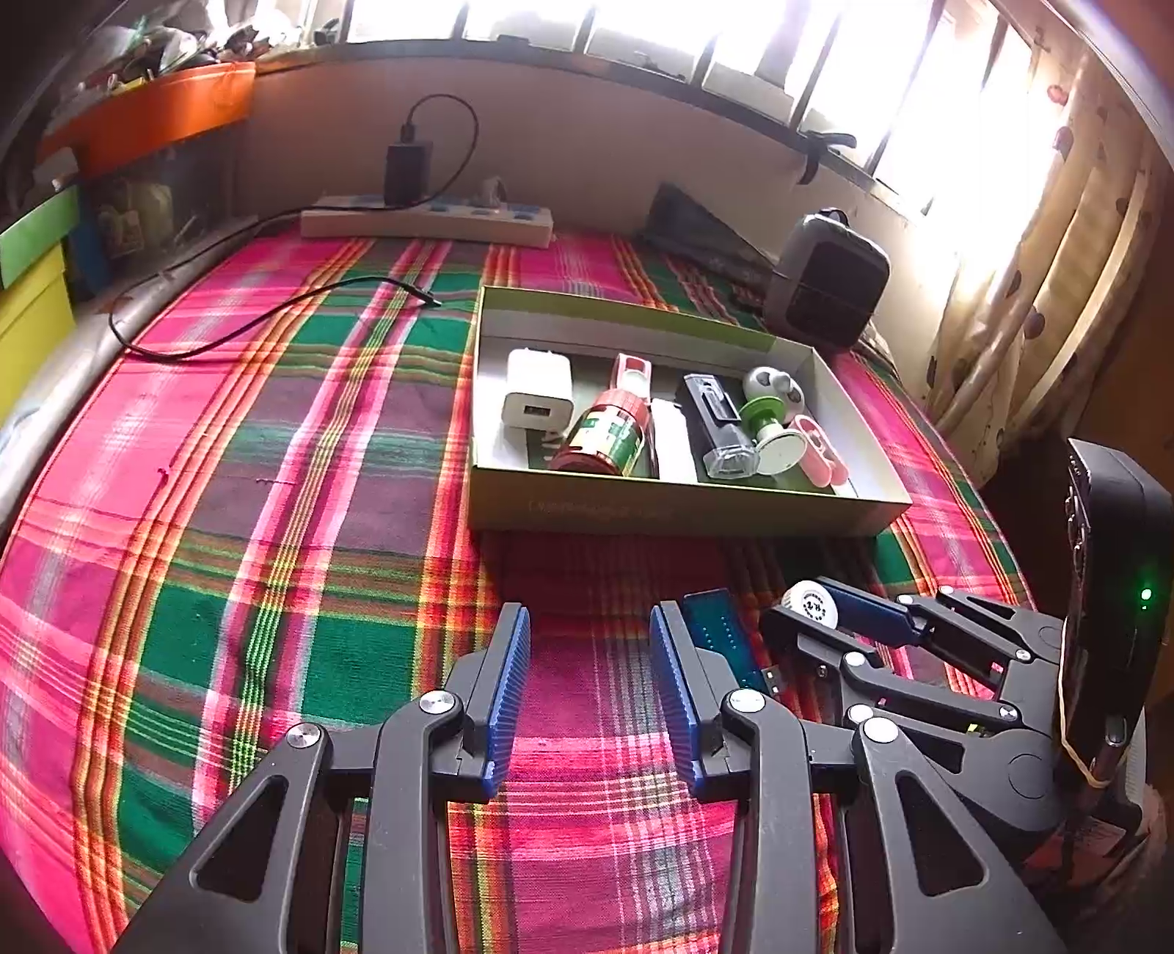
**Question:** Test: the white charger at (540, 398) width greater than 80mm? True or false?
**Answer:** false

**Question:** What depth would a depth sensor at the camera report for the white charger at (540, 398)?
**Answer:** I'd estimate 204mm.

**Question:** Let me check the distance from the white charger at (540, 398) to the plaid cloth at (242, 548).
**Answer:** Straight line: 147mm.

